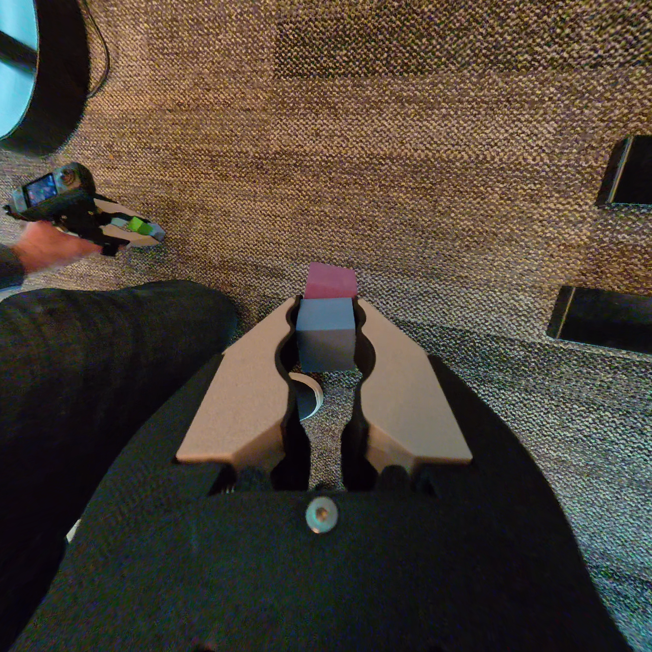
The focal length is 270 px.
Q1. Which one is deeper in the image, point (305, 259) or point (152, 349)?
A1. point (305, 259)

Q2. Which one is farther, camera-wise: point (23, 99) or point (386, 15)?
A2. point (23, 99)

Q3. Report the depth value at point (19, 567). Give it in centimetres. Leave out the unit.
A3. 21.7

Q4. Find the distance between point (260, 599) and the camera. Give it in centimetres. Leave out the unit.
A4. 4.0

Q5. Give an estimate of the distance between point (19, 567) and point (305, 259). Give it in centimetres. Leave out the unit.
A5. 46.7

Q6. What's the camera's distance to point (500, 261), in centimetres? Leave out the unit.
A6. 41.4

